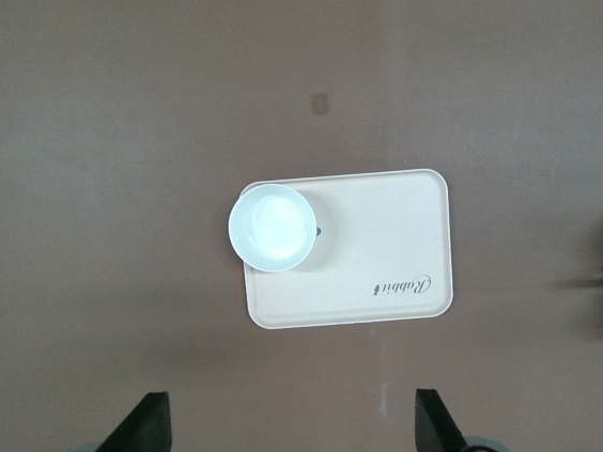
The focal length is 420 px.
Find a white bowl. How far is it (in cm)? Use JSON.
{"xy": [273, 227], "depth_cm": 59.3}
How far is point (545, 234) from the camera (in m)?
0.61
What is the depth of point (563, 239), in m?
0.61
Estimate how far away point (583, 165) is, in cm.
60.2
